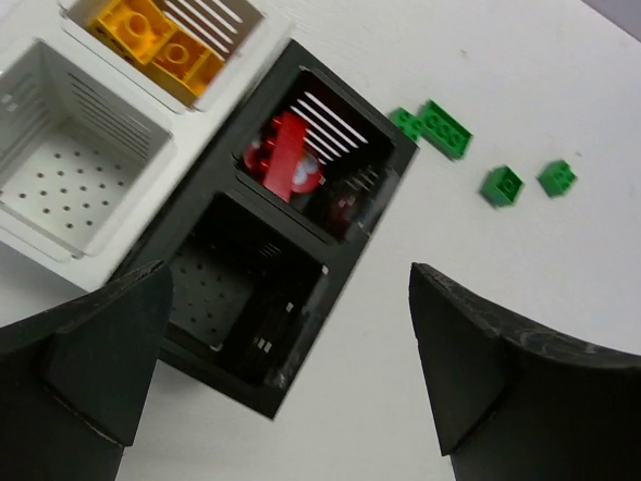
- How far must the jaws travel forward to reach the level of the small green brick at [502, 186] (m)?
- Around 0.24m.
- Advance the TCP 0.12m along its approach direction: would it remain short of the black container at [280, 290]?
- No.
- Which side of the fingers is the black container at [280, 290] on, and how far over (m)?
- Left 0.01m.
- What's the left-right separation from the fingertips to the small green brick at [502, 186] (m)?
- Right 0.21m.
